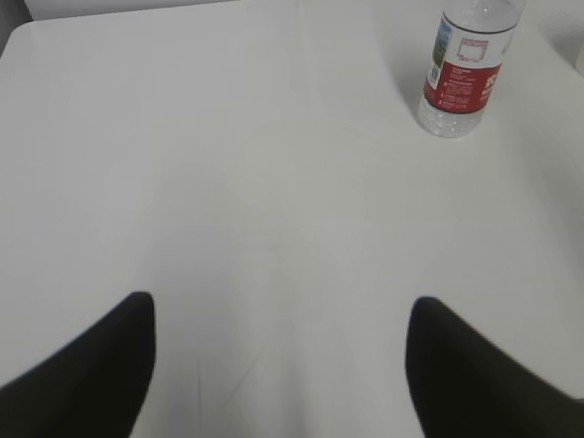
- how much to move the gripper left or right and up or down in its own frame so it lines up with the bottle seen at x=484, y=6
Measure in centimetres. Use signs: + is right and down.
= 16.3, -7.4
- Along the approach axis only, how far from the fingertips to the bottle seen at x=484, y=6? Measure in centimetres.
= 31.1
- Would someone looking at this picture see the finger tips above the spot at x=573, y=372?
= yes
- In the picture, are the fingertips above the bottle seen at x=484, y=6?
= no
